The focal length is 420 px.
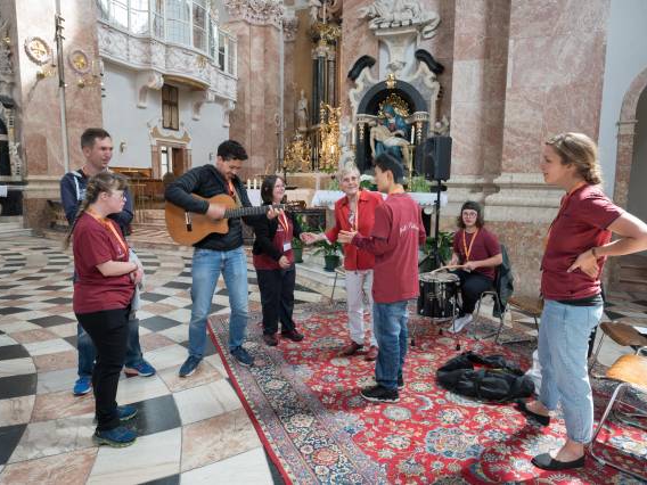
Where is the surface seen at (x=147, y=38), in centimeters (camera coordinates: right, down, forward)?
(-622, -725, 1501)

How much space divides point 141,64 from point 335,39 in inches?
287

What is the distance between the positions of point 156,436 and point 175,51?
53.6 feet

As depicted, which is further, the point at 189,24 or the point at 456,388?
the point at 189,24

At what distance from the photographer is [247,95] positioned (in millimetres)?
18193

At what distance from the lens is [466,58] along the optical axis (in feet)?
23.8

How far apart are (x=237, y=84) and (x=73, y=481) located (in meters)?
18.5

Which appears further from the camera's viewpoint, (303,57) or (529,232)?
(303,57)

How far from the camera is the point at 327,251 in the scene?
697 centimetres

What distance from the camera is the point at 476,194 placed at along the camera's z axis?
7.32 meters

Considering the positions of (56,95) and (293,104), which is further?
(293,104)

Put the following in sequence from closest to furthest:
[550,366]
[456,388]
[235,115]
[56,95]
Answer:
[550,366]
[456,388]
[56,95]
[235,115]

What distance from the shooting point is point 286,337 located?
4.18 meters

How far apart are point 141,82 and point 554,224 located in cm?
1665

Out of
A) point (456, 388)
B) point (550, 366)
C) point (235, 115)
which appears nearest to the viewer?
point (550, 366)

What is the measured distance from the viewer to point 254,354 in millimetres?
3751

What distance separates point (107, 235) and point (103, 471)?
1246 mm

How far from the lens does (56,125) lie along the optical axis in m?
11.6

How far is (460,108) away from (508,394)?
18.7ft

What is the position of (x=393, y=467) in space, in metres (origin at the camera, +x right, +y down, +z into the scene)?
(0.38, 1.21, 2.23)

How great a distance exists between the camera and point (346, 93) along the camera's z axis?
11445mm

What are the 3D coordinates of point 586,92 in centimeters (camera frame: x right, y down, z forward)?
(368, -210, 571)

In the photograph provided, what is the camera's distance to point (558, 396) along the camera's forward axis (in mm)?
2586
